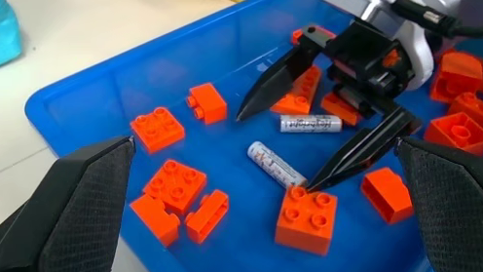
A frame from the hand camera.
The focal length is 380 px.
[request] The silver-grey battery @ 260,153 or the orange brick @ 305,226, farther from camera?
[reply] The silver-grey battery
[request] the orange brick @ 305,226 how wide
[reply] 31 mm
